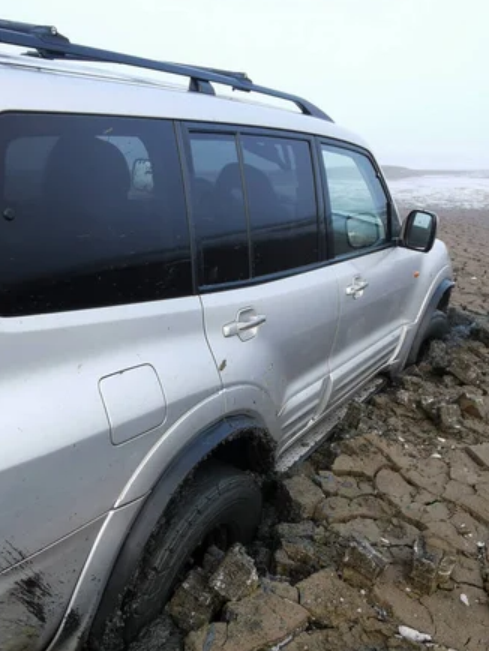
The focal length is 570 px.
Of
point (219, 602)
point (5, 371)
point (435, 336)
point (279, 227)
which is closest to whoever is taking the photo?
point (5, 371)

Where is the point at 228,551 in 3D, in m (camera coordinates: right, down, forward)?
(-0.06, 0.83, 2.06)

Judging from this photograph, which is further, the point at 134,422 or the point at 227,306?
the point at 227,306

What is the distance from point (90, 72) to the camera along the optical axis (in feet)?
5.88

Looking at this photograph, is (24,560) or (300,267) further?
(300,267)

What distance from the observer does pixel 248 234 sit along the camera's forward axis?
88.8 inches

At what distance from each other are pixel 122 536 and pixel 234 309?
85cm

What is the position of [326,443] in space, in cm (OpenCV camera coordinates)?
(48, 69, 332)

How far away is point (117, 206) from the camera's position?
169 cm

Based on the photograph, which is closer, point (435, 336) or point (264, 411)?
point (264, 411)

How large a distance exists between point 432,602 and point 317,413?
1075mm

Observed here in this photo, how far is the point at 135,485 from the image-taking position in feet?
5.31

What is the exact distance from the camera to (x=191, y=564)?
2072 millimetres

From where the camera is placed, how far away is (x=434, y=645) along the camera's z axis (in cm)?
192

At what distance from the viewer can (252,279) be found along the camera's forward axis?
7.31 feet

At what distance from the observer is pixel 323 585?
6.91 ft

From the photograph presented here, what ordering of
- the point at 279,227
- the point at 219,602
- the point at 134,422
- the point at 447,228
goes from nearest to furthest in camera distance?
the point at 134,422 → the point at 219,602 → the point at 279,227 → the point at 447,228

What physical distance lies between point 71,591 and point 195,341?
0.80m

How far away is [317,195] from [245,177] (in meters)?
0.58

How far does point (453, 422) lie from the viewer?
3.44m

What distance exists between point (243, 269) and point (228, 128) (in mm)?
529

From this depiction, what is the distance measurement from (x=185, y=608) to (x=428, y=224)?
2.58 meters

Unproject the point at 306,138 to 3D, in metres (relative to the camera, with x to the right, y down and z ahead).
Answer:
(0.30, -0.88, 2.74)
